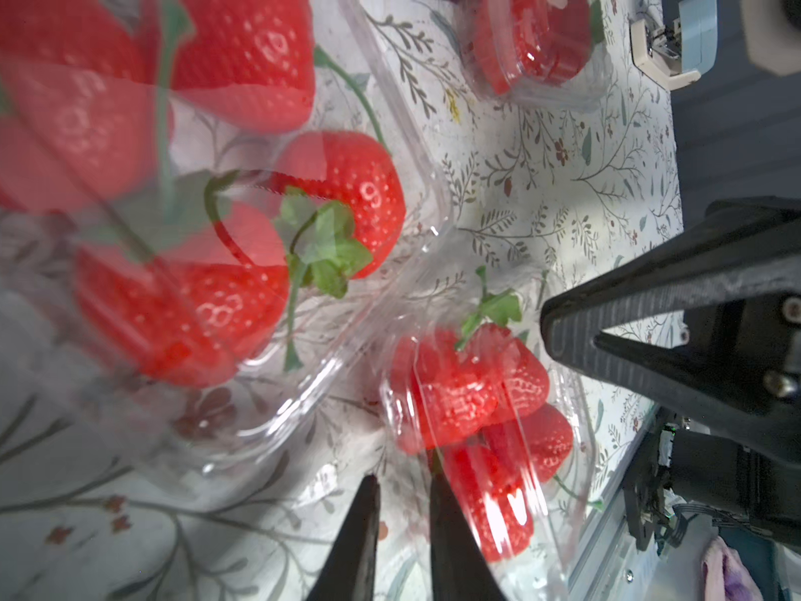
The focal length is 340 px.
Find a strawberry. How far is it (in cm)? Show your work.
Location: (244, 73)
Edges: (174, 66), (313, 66)
Span in the image = 313 - 174 = 139 px
Real span ≈ 2.9 cm
Depth = focal length * real span / span in the image = 340 * 2.9 / 139 = 7.1 cm
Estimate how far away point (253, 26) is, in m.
0.07
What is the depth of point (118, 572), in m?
0.08
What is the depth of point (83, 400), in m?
0.08
